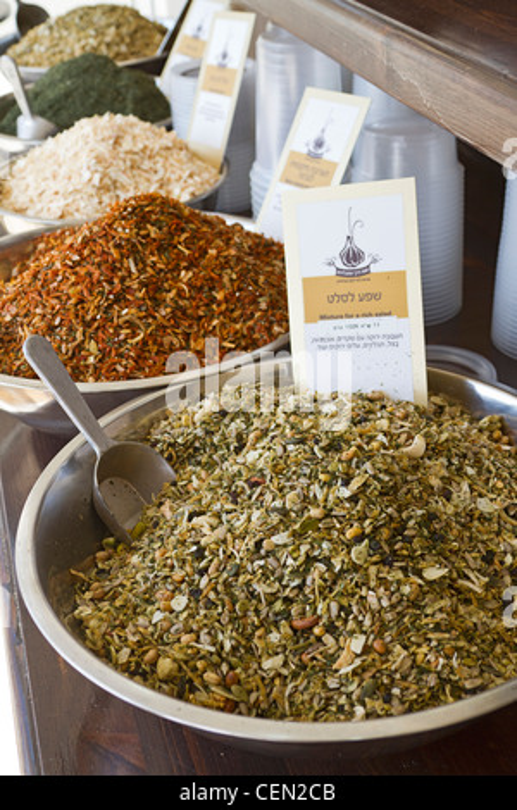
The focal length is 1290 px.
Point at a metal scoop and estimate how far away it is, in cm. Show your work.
Pixel: (114, 459)
Opposite edges: (31, 336), (142, 509)
Apparent size = √((142 - 31)² + (509 - 336)²) = 206 px
Actual size ≈ 15.4 cm
Depth = focal length × actual size / apparent size = 1290 × 15.4 / 206 = 96.4 cm
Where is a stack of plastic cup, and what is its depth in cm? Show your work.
Pixel: (433, 200)
Opposite edges: (398, 118), (457, 312)
Apparent size = √((457 - 398)² + (312 - 118)²) = 203 px
Actual size ≈ 18.7 cm
Depth = focal length × actual size / apparent size = 1290 × 18.7 / 203 = 118.8 cm
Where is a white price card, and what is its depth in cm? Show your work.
Pixel: (355, 288)
Opposite edges: (345, 185), (366, 392)
Apparent size = √((366 - 345)² + (392 - 185)²) = 208 px
Actual size ≈ 15.4 cm
Depth = focal length × actual size / apparent size = 1290 × 15.4 / 208 = 95.5 cm
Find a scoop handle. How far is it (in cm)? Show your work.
Pixel: (64, 390)
Opposite edges: (30, 336), (104, 450)
Apparent size = √((104 - 30)² + (450 - 336)²) = 136 px
Actual size ≈ 10.3 cm
Depth = focal length × actual size / apparent size = 1290 × 10.3 / 136 = 97.7 cm
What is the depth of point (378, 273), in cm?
95.3
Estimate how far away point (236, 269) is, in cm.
115.4
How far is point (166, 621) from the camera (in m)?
0.853
